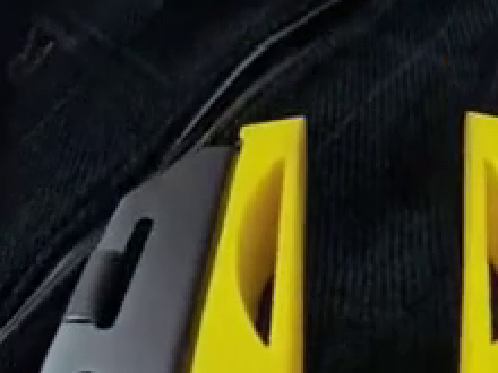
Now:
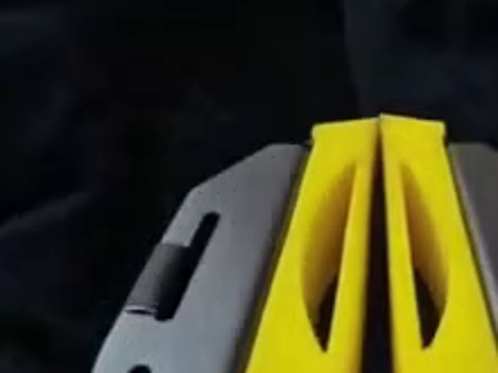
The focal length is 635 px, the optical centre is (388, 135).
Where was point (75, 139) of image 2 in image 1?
out of view
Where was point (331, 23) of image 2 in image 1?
out of view
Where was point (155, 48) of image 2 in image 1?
out of view
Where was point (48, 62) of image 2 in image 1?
out of view
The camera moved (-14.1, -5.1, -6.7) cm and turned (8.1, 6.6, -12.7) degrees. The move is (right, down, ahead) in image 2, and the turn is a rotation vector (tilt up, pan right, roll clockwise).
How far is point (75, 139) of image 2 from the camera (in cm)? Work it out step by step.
Same point in image 1: out of view, so can't triangulate
Estimated depth ≈ 39.4 cm
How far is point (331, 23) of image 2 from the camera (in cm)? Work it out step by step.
Same point in image 1: out of view, so can't triangulate
Estimated depth ≈ 55.9 cm
